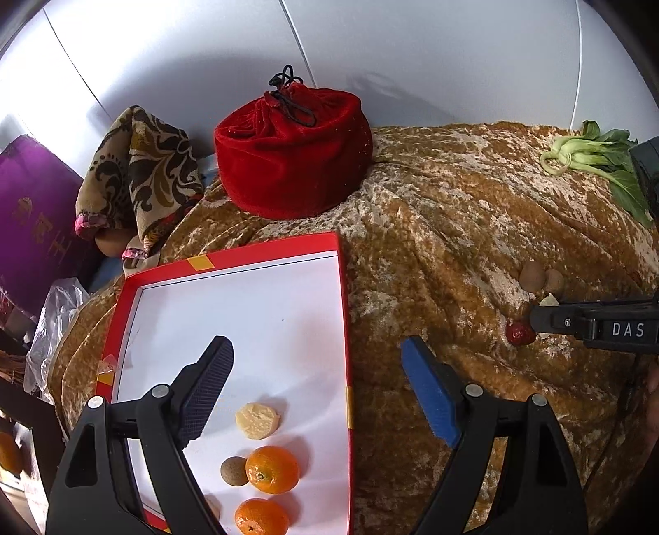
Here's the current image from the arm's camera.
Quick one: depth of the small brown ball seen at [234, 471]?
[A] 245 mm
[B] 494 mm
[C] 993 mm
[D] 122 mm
[D]
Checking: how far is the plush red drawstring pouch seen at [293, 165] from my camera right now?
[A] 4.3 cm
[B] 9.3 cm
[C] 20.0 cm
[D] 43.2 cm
[C]
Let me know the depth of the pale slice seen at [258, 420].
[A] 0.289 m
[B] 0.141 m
[B]
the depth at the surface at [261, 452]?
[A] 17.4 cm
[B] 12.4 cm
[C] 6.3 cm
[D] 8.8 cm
[B]
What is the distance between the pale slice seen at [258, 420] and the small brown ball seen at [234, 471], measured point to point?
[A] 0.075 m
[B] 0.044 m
[B]
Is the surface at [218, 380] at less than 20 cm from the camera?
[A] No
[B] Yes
[B]
